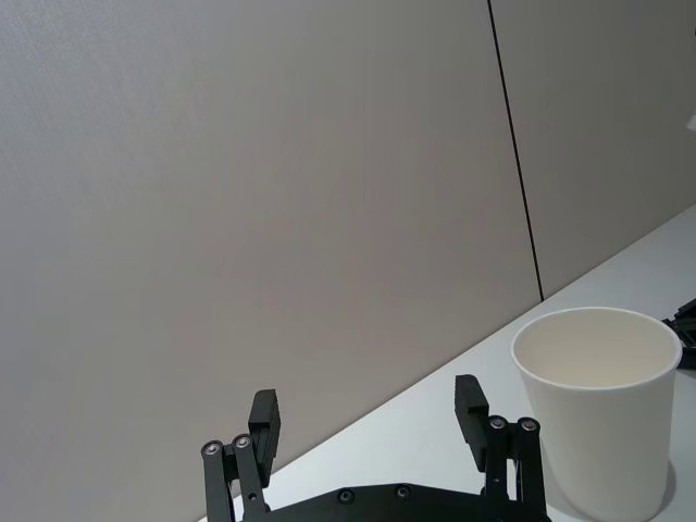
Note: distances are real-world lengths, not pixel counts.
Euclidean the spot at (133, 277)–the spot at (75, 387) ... 8.9 cm.
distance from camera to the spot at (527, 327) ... 27.8 cm.
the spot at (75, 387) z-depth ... 30.9 cm.
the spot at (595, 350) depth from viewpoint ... 28.2 cm.
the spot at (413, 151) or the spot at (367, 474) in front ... The spot at (367, 474).
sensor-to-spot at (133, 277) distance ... 31.8 cm.
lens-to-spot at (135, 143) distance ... 30.8 cm.
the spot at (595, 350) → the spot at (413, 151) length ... 23.7 cm.
